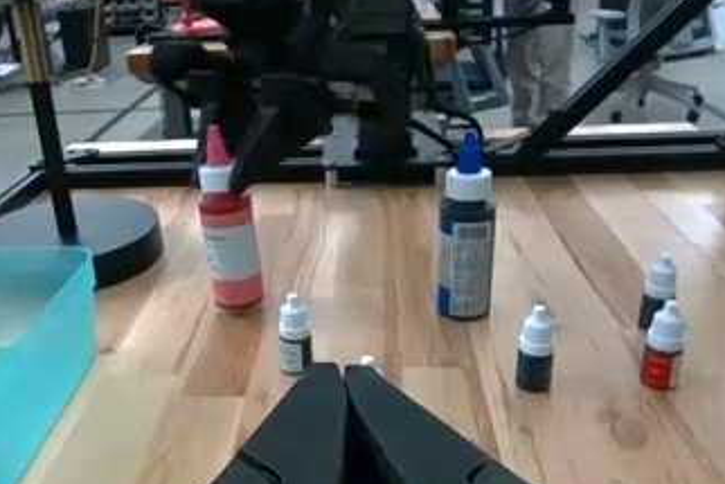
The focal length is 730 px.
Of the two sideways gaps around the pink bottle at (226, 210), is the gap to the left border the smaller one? Yes.
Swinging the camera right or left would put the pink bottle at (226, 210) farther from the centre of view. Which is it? Right.
